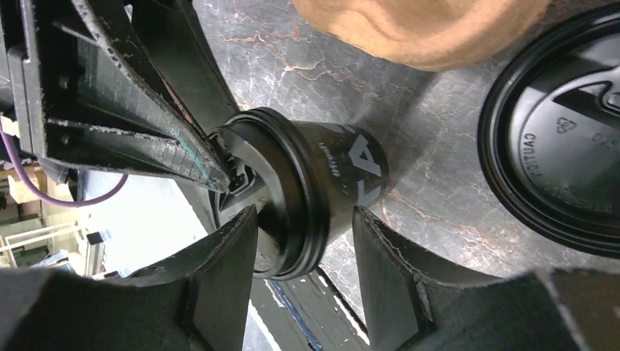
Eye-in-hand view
sideways offset the black lid at pixel (550, 118) vs gripper
(Unit: inches)
=> 4.2 inches right
Distance from the jaw tips to the black lid at pixel (550, 118) along the approach axis? (Unit: inches)
=> approx. 1.0 inches
